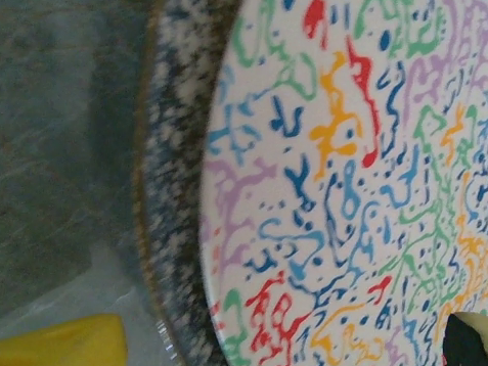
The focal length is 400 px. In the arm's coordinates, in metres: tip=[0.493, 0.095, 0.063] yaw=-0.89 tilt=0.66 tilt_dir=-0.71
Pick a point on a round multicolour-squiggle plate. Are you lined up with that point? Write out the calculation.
Round multicolour-squiggle plate: at (396, 166)
Where the gripper would land, going straight down: (227, 284)
Error right in the picture: about 0.068 m
Error up in the picture: about 0.022 m
Picture right, in the arm's axes = (cos(yaw), sin(yaw)) = (cos(-0.89), sin(-0.89)) = (0.629, -0.777)
Picture up, in the arm's axes = (-sin(yaw), cos(yaw)) = (0.777, 0.629)
Move = error right * picture right + error up * picture up = 0.068 * (0.629, -0.777) + 0.022 * (0.777, 0.629) = (0.060, -0.039) m
New position = tip + move = (0.493, 0.095) + (0.060, -0.039) = (0.553, 0.056) m
Length of the move = sqrt(0.060^2 + (-0.039)^2) = 0.072 m
Lined up (within 0.02 m)? 0.072 >= 0.02, so no
